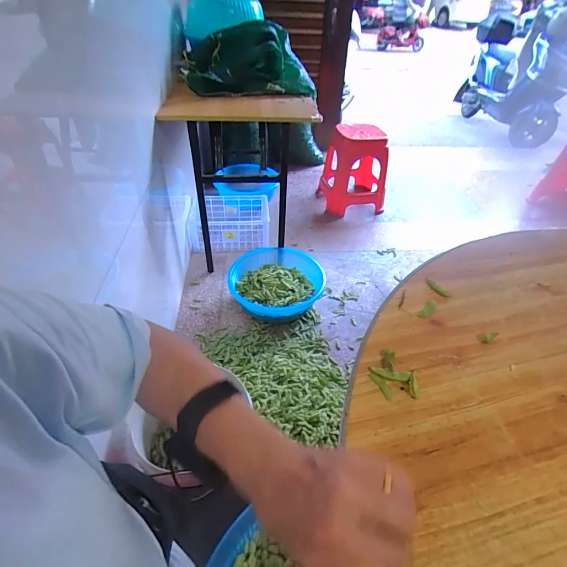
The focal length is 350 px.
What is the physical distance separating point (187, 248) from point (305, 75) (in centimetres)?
102.2

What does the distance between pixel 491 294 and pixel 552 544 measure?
357 mm

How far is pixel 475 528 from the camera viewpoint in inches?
13.28

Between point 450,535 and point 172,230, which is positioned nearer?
point 450,535

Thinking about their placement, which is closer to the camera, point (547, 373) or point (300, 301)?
point (547, 373)

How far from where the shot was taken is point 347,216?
7.346 ft

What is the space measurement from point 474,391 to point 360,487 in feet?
0.893

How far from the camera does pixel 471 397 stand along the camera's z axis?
0.443 metres

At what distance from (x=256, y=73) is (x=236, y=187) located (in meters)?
0.660

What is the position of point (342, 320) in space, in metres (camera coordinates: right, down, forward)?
(0.261, 0.165, 1.570)

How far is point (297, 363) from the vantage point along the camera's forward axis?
1.348 m

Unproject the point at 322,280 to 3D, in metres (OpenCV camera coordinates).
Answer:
(0.176, -0.014, 1.602)

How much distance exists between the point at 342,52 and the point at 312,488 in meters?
2.648

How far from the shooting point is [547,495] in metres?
0.360

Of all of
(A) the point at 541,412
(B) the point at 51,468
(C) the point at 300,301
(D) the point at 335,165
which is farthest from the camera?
(D) the point at 335,165

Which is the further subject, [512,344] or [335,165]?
[335,165]

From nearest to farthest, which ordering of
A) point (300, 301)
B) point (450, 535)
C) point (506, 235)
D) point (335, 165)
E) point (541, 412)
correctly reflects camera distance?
point (450, 535), point (541, 412), point (506, 235), point (300, 301), point (335, 165)

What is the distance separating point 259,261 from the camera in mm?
1705

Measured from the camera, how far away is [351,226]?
2.221 metres

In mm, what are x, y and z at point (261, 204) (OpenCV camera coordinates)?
(-126, -456, 2038)

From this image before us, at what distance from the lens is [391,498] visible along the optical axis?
25.1cm

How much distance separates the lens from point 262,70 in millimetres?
1552

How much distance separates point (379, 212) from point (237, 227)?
0.944 meters
